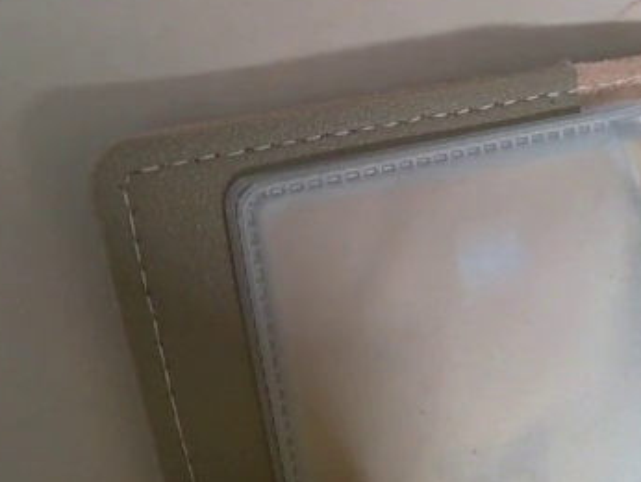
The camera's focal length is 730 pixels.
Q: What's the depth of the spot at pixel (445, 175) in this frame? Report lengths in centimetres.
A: about 8.7 centimetres
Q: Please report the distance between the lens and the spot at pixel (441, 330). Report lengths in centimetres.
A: about 9.0 centimetres
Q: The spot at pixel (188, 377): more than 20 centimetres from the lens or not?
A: no
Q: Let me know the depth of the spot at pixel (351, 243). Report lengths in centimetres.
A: about 8.5 centimetres
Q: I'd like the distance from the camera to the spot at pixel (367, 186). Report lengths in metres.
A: about 0.085 metres
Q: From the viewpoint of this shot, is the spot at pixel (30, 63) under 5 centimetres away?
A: no
